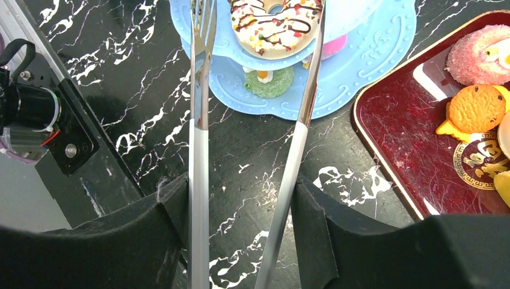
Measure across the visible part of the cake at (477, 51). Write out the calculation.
Real size ~ 4.7 cm
Edge pixels: (477, 30), (477, 83)
Apparent size = 83 - 30 = 53 px
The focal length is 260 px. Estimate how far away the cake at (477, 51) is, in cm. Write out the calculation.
Distance from the camera = focal length * real size / apparent size = 260 * 4.7 / 53 = 23.1 cm
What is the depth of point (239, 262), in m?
0.308
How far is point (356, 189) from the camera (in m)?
0.277
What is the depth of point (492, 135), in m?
0.245
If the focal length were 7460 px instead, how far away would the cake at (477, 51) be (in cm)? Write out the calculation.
Distance from the camera = focal length * real size / apparent size = 7460 * 4.7 / 53 = 661.5 cm
